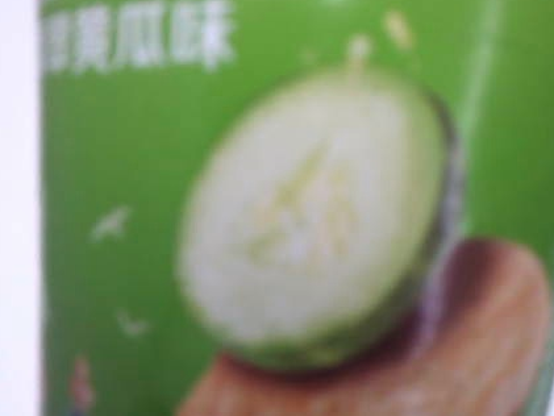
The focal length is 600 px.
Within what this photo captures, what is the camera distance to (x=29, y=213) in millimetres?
328

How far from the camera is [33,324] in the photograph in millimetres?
323

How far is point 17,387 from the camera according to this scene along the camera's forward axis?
321mm

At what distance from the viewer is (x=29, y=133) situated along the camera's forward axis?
1.091ft

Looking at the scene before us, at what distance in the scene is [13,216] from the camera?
0.329 meters
